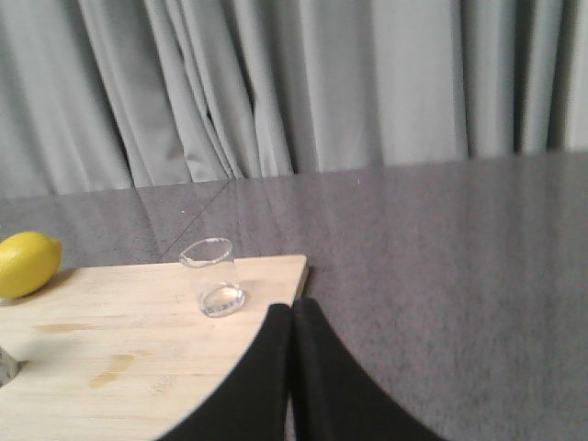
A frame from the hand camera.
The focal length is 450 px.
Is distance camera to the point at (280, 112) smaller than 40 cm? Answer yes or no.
no

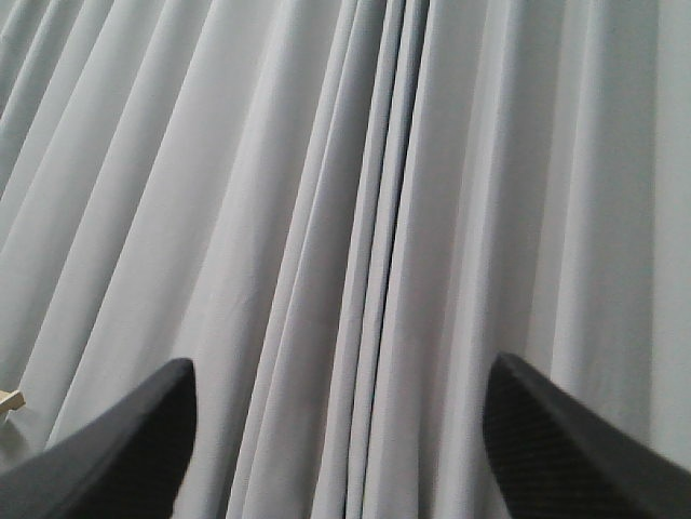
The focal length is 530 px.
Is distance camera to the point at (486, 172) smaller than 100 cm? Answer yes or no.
yes

